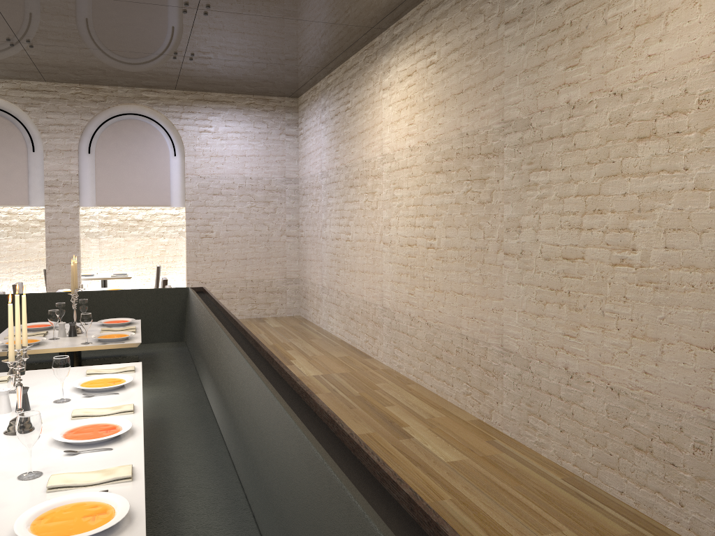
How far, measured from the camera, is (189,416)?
3929mm

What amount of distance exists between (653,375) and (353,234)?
514cm

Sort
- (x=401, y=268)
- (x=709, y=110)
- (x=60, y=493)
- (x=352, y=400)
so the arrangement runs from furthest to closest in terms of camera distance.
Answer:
(x=401, y=268) → (x=352, y=400) → (x=709, y=110) → (x=60, y=493)

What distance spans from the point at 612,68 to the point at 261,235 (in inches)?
308

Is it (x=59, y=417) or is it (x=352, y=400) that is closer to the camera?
(x=59, y=417)

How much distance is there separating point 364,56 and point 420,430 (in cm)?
473

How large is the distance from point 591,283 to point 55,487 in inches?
124

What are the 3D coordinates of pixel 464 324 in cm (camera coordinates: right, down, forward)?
(94, 72, 545)

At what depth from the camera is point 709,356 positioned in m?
3.11

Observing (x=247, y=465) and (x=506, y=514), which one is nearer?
(x=247, y=465)

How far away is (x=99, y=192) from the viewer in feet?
32.7

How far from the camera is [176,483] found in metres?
2.92

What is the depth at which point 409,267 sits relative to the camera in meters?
6.55

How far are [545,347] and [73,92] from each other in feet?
27.8

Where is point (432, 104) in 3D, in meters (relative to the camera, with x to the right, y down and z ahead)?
(0.72, -1.33, 5.97)

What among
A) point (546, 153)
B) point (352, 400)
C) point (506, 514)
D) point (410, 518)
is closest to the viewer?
point (410, 518)

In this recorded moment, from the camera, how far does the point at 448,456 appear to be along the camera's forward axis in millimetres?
4417

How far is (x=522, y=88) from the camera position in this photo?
458cm

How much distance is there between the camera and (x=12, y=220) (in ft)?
35.5

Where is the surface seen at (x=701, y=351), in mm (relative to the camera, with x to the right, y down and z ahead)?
(1753, 558, 3155)

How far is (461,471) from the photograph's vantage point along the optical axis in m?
4.15

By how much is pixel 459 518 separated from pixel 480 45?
11.9 ft

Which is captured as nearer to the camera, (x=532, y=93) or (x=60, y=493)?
(x=60, y=493)
